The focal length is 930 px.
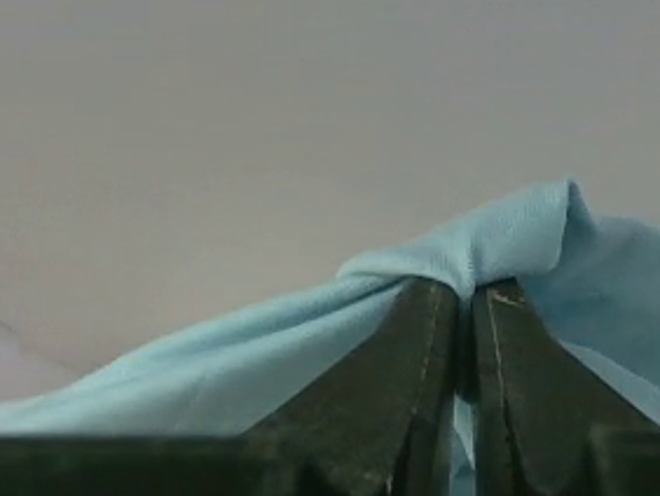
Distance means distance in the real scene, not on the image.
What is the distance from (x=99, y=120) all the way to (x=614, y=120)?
0.338 metres

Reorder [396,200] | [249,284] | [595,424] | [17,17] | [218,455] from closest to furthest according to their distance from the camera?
[218,455]
[595,424]
[17,17]
[396,200]
[249,284]

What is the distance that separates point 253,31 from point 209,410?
0.363 meters

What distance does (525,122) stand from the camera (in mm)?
573

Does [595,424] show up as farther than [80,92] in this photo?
No

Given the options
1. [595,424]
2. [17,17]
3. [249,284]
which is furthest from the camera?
[249,284]

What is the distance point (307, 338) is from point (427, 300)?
0.057m

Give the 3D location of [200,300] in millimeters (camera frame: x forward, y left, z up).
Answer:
(896, 117, -47)

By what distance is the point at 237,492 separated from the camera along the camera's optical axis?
0.117ft

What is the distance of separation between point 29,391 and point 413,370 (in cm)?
104.2

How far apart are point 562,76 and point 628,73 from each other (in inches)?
1.52

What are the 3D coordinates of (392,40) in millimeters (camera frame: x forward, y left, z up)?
(520, -35, 118)

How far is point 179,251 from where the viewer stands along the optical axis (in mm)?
804

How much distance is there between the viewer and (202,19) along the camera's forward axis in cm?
52.7

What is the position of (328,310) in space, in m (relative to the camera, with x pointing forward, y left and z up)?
(0.171, 0.000, -0.011)

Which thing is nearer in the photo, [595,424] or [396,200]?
[595,424]

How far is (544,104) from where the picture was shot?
1.813 feet

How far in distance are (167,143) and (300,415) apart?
1.909ft

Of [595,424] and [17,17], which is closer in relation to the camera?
[595,424]

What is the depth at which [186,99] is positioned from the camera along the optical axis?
599mm

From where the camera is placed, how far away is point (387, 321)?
11.5 centimetres

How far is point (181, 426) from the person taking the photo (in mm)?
208

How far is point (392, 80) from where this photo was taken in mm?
554
